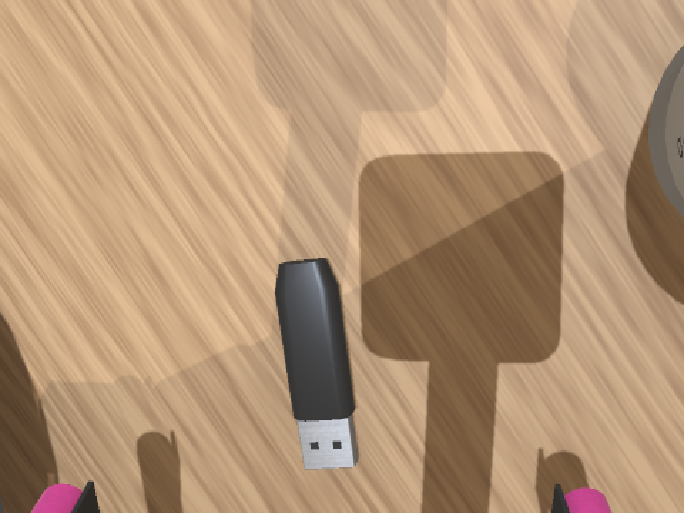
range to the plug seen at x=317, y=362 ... 6.0 inches.
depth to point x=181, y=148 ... 6.2 inches.
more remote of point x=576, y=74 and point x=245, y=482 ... Point x=245, y=482.
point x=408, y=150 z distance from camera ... 5.8 inches.
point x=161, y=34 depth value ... 6.1 inches.
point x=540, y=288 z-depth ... 5.7 inches.
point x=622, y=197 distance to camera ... 5.5 inches.
